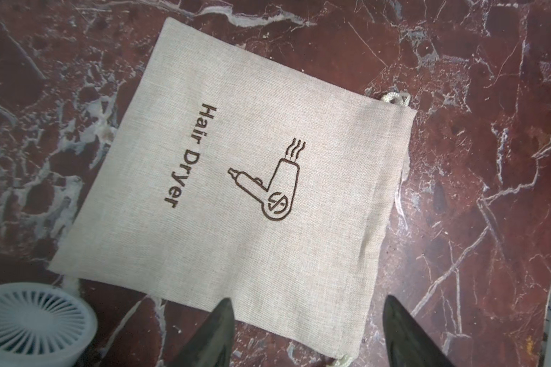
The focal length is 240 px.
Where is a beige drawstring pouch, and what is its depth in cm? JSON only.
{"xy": [239, 202], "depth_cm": 21.0}
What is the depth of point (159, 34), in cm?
22.5
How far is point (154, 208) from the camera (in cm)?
20.0
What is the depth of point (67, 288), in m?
0.19
